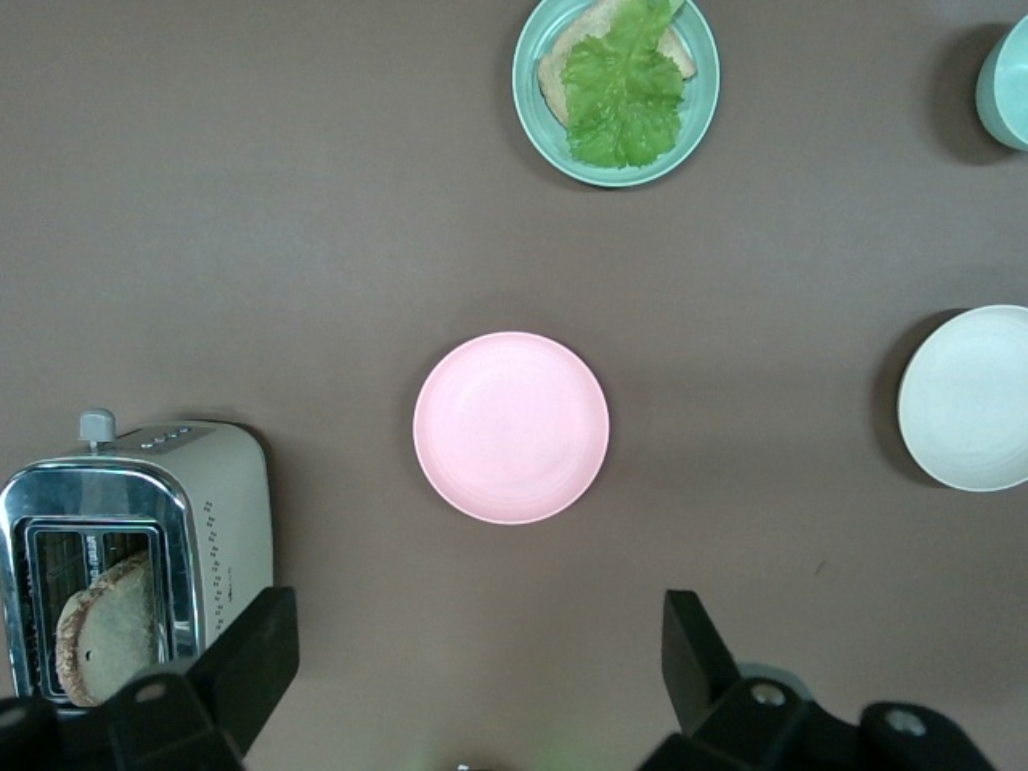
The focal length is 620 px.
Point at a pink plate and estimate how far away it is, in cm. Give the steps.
Pixel: (511, 428)
Edge pixels: (413, 428), (609, 428)
Size in the image = 609 - 413 = 196 px
Actual size ≈ 20.1 cm
Distance = focal length · actual size / size in the image = 620 · 20.1 / 196 = 63.6 cm
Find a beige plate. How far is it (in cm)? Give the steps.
Pixel: (967, 399)
Edge pixels: (962, 314), (962, 489)
Size in the image = 489 - 314 = 175 px
Actual size ≈ 18.2 cm
Distance = focal length · actual size / size in the image = 620 · 18.2 / 175 = 64.5 cm
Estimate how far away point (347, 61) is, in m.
0.599
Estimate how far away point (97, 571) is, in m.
0.512
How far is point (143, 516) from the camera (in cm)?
49.1
